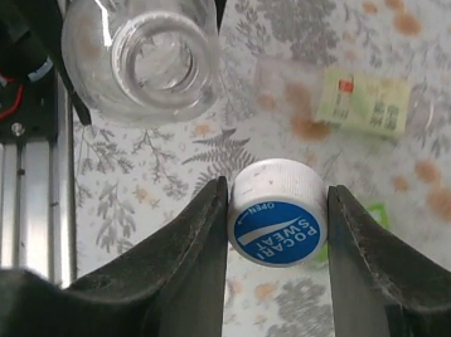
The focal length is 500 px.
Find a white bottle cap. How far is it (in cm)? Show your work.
Position in the image: (276, 215)
Opposite edges: (277, 159), (277, 265)
Apparent span = 265 − 159 = 106 px
Physical span ≈ 3.1 cm
Distance = focal length × physical span ÷ apparent span = 500 × 3.1 ÷ 106 = 14.6 cm
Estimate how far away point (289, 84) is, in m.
0.589
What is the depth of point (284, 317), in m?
0.457
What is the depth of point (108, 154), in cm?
50.9
